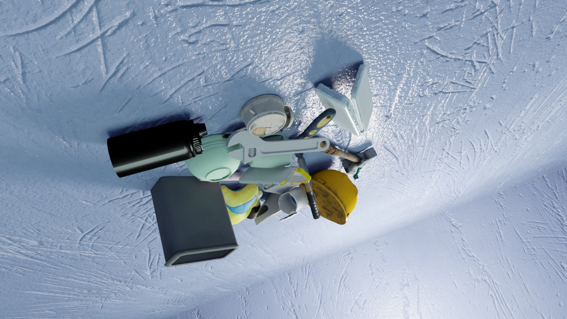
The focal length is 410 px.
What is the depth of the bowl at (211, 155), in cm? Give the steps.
Opposite edges: (185, 162), (240, 162)
Physical size across the line of sight ≈ 13.8 cm
Size in the image = 240 - 185 = 55 px
Distance from the camera = focal length * physical size / size in the image = 410 * 13.8 / 55 = 102.9 cm
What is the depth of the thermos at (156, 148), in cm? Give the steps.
Opposite edges: (109, 158), (206, 134)
Physical size across the line of sight ≈ 21.3 cm
Size in the image = sqrt((206 - 109)^2 + (158 - 134)^2) = 100 px
Distance from the camera = focal length * physical size / size in the image = 410 * 21.3 / 100 = 87.3 cm
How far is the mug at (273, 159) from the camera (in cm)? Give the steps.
Opposite edges: (248, 162), (291, 162)
Physical size across the line of sight ≈ 11.0 cm
Size in the image = 291 - 248 = 43 px
Distance from the camera = focal length * physical size / size in the image = 410 * 11.0 / 43 = 104.9 cm
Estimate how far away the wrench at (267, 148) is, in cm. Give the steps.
Opposite edges: (227, 138), (327, 148)
Physical size across the line of sight ≈ 24.9 cm
Size in the image = sqrt((327 - 227)^2 + (148 - 138)^2) = 100 px
Distance from the camera = focal length * physical size / size in the image = 410 * 24.9 / 100 = 102.1 cm
